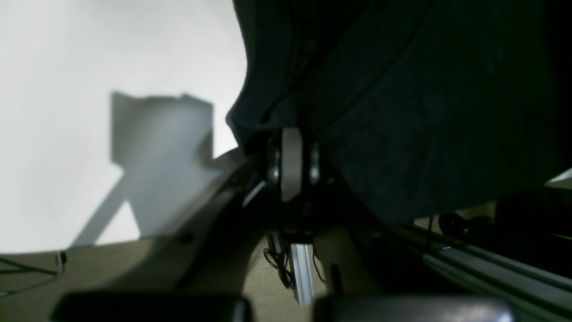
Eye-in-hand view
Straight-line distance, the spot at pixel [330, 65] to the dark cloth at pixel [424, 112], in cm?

8.0 cm.

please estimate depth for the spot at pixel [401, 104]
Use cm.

17.0 cm.

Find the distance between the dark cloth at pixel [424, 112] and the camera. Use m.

0.177 m.

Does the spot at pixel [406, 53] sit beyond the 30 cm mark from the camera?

No.

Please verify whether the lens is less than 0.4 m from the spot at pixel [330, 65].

Yes.

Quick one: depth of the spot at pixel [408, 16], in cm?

16.3 cm.

